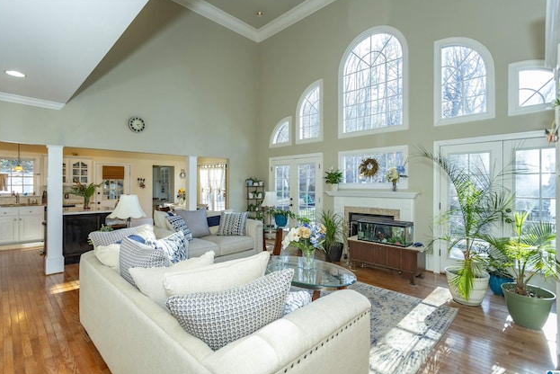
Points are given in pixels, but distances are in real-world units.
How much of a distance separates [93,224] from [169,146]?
1.99 m

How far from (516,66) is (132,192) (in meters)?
9.89

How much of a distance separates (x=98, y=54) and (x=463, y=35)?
477 cm

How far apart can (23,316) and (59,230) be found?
1.88m

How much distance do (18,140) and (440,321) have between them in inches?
240

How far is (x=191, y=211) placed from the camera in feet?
15.0

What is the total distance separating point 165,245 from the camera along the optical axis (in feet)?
7.77

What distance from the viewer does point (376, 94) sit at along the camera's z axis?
5033 millimetres

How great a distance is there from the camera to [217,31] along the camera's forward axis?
6463mm

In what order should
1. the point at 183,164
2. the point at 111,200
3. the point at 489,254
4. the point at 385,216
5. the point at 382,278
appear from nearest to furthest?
the point at 489,254 → the point at 382,278 → the point at 385,216 → the point at 111,200 → the point at 183,164

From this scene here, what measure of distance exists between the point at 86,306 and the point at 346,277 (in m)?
2.34

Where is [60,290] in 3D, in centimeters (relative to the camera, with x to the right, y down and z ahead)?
(-286, 135, 355)

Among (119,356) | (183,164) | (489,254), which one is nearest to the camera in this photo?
(119,356)

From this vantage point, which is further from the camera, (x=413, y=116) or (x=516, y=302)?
(x=413, y=116)

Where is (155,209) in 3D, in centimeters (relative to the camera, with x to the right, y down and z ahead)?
(-477, 85, 1045)

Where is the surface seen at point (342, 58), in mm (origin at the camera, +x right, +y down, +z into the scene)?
(1278, -2600, 5501)

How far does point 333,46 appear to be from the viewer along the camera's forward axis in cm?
569

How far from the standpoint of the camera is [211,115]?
6.31 m

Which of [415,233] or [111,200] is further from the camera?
[111,200]

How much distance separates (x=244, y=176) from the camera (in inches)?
275

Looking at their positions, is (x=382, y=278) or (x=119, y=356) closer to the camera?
(x=119, y=356)

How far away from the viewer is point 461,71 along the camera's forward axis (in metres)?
4.10

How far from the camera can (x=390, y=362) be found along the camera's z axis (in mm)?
2111
